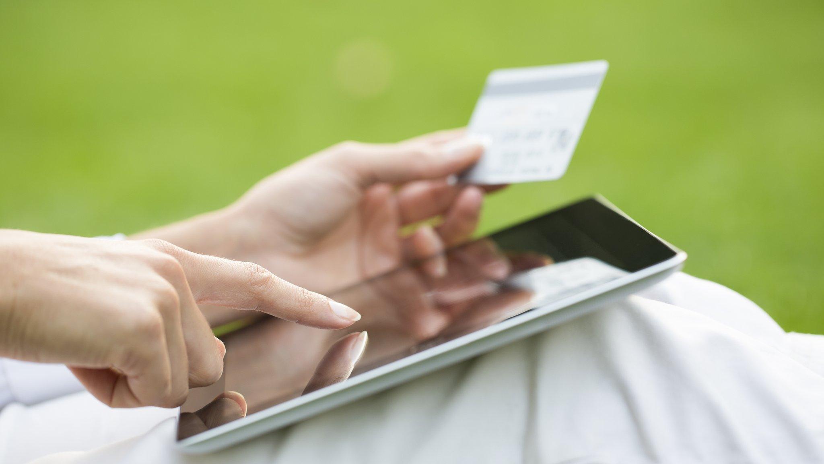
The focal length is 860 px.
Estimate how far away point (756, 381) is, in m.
0.259
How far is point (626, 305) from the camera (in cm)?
28.6
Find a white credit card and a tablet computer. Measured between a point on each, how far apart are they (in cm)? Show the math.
White credit card: pixel (532, 121), depth ≈ 42.7 cm
Tablet computer: pixel (428, 321), depth ≈ 33.2 cm
Gap in the image plane ≈ 10.5 cm
Depth gap = 42.7 - 33.2 = 9.5 cm
Straight-line distance = sqrt(gap in the image plane^2 + depth gap^2) = sqrt(10.5^2 + 9.5^2) = 14.2 cm
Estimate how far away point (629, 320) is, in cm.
28.0
